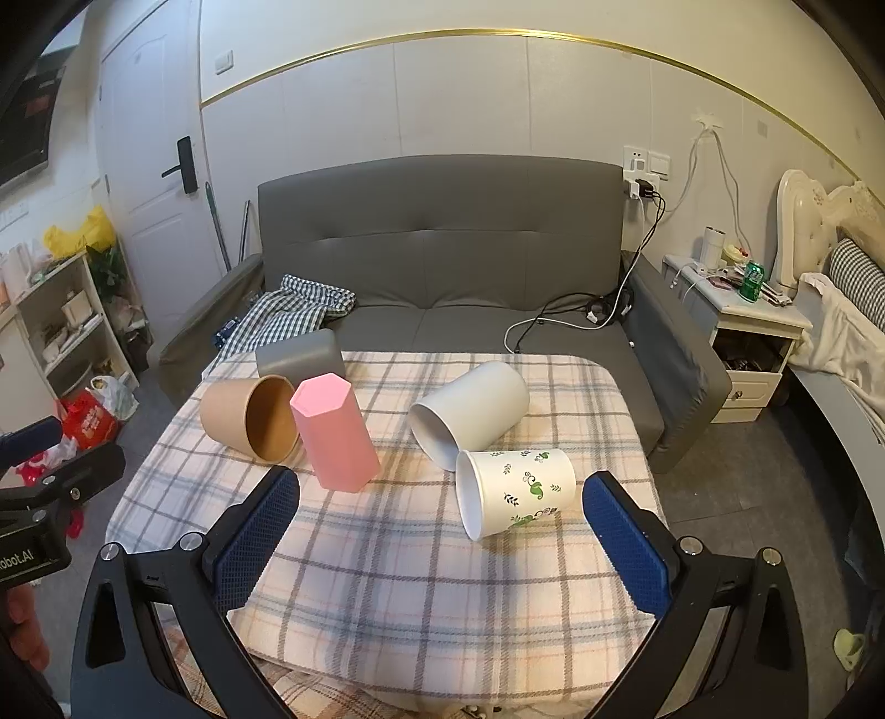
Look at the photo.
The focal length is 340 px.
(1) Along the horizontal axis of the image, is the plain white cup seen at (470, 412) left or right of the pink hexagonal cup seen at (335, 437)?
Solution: right
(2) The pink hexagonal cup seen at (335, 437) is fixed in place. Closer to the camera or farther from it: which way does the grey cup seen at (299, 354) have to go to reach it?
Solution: closer
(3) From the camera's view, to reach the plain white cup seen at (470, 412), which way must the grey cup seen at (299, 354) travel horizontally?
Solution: right
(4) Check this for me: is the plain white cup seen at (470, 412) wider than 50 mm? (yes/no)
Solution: yes
